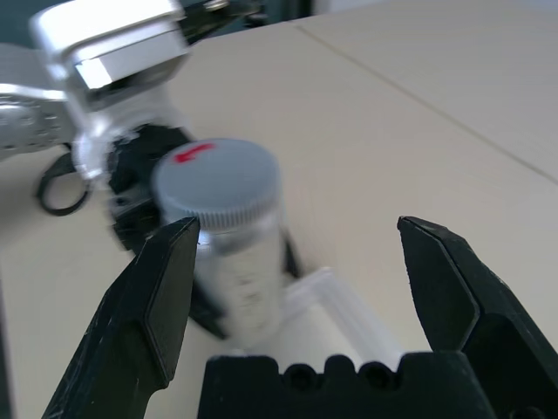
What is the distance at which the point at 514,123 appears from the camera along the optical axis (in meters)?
0.524

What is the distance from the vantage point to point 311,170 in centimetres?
44.9

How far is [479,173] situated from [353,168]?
164 millimetres

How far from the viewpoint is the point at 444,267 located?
93 millimetres

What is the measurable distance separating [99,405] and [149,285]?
2.8 centimetres

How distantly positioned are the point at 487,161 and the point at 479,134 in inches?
2.59

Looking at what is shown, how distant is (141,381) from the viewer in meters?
0.081

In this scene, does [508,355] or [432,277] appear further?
[432,277]

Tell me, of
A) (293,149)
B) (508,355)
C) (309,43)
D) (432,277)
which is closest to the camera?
(508,355)

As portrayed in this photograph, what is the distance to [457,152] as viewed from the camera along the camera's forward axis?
47.4cm

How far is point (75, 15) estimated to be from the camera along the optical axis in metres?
0.137

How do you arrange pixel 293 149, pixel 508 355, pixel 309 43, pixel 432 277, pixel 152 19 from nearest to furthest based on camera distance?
pixel 508 355
pixel 432 277
pixel 152 19
pixel 293 149
pixel 309 43

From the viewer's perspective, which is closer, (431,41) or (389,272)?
(389,272)

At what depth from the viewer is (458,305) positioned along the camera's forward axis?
0.084 m

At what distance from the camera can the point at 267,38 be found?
76.4 centimetres

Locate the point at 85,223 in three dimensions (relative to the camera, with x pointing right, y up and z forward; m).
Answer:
(-0.211, -0.016, 0.382)

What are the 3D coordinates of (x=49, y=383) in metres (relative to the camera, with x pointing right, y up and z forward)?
(-0.176, -0.137, 0.267)

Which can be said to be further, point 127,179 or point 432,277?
point 127,179

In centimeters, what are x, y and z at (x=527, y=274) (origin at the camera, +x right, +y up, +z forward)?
(25.2, -6.5, 33.9)

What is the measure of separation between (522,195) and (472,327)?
42.7 centimetres

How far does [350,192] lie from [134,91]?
0.999ft

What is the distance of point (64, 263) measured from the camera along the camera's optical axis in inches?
13.58

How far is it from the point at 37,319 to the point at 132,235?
21.0cm
